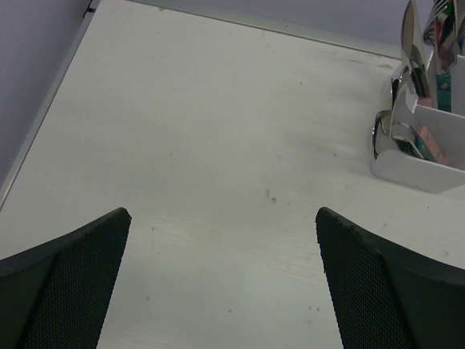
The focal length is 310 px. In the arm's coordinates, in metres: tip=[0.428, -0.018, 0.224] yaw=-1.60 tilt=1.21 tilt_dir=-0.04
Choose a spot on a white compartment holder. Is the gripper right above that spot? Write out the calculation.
White compartment holder: at (459, 132)
Going straight down, the gripper lands at: (222, 270)
Error right in the image ~ 0.250 m
Error up in the image ~ 0.133 m
Image right, in the arm's axes = (cos(yaw), sin(yaw)) = (cos(-1.60), sin(-1.60)) = (-0.029, -1.000)
Image up, in the arm's axes = (-sin(yaw), cos(yaw)) = (1.000, -0.029)
Move = error right * image right + error up * image up = 0.250 * (-0.029, -1.000) + 0.133 * (1.000, -0.029) = (0.126, -0.254) m
Target = tip + move = (0.428, -0.018) + (0.126, -0.254) = (0.554, -0.272) m
Length of the move = sqrt(0.126**2 + (-0.254)**2) = 0.284 m
Lined up (within 0.02 m)? 0.284 >= 0.02, so no
